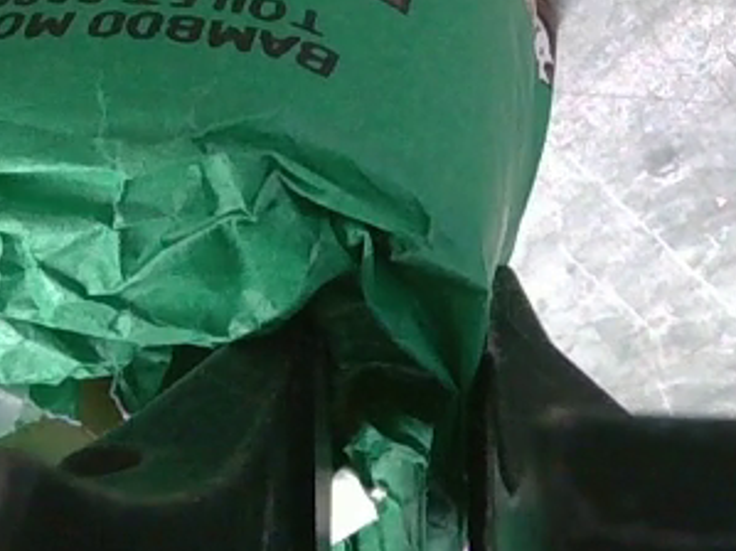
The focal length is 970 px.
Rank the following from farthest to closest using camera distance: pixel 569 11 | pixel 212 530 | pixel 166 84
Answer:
pixel 569 11 > pixel 166 84 > pixel 212 530

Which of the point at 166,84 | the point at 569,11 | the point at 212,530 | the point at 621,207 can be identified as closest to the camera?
the point at 212,530

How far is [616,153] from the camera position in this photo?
224 mm

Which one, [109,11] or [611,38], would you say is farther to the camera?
[611,38]

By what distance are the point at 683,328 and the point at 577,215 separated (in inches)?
1.81

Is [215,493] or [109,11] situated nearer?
[215,493]

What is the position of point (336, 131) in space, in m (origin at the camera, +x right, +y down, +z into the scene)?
(-0.003, -0.015, 0.100)

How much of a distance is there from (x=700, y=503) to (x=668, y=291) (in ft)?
0.74

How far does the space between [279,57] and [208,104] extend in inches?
0.40

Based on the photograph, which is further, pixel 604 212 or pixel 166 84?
pixel 604 212

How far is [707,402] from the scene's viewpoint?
0.27 m

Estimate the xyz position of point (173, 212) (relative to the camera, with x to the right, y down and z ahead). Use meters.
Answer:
(-0.019, -0.007, 0.099)

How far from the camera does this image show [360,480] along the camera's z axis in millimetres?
122

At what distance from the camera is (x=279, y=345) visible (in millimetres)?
108

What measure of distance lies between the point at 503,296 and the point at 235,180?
0.04m

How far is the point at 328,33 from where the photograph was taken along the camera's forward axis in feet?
0.35

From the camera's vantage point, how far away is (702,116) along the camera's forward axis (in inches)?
8.22

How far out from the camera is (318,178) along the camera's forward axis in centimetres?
9.8

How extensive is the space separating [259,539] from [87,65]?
0.05 meters

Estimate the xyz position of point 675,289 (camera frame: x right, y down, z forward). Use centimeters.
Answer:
(8.0, 0.4, 24.7)

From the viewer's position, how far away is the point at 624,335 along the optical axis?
0.867 ft

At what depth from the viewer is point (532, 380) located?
9.6 centimetres

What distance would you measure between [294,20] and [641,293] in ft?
0.56
